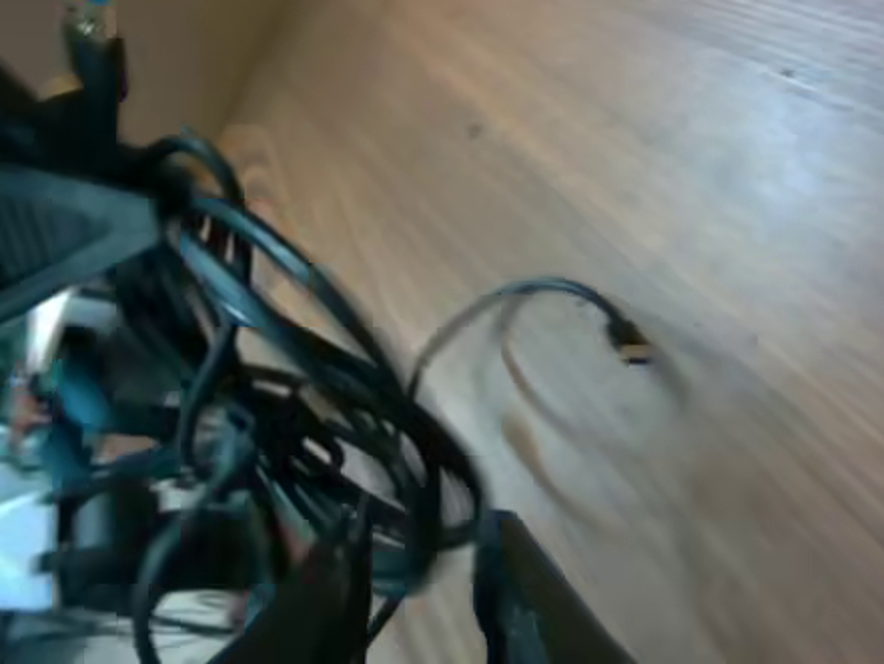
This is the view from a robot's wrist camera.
- the small plug near 630,344 horizontal offset from tool tip: Right by 97 mm
